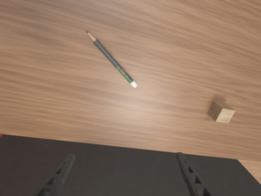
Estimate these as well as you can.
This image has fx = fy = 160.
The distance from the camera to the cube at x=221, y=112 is 280 mm.
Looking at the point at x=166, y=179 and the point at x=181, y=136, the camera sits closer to the point at x=181, y=136.
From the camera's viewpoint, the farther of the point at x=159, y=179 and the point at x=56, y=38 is the point at x=159, y=179.
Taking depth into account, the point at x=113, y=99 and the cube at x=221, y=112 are 194 mm apart.
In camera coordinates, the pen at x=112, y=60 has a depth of 233 mm.
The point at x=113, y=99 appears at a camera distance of 272 mm.
